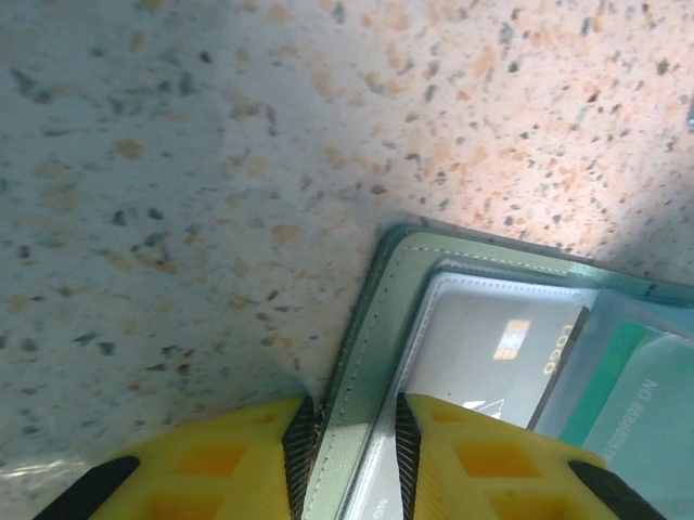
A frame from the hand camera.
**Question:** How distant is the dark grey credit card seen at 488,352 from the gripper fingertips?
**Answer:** Distance is 3.6 cm.

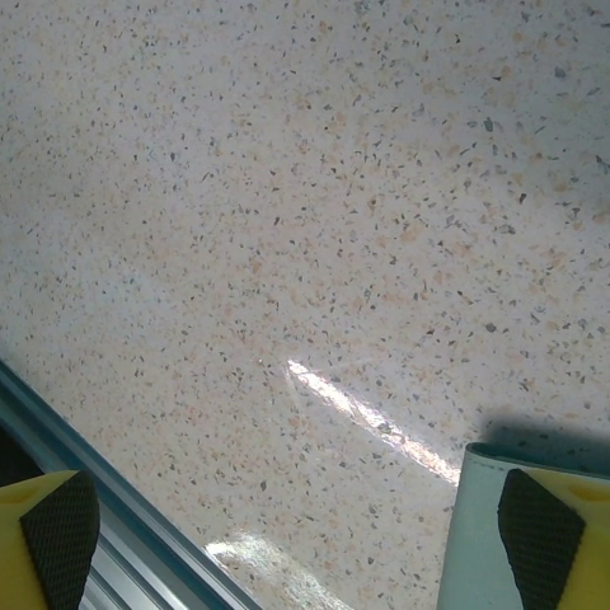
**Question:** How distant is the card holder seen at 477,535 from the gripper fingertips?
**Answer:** Distance is 12.1 cm.

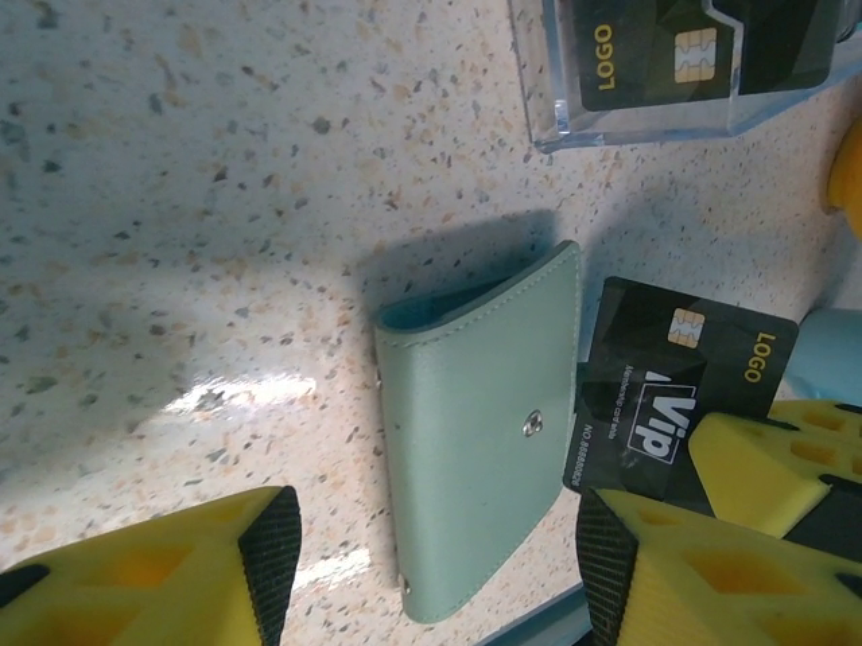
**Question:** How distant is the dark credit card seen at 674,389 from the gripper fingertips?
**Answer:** Distance is 10.4 cm.

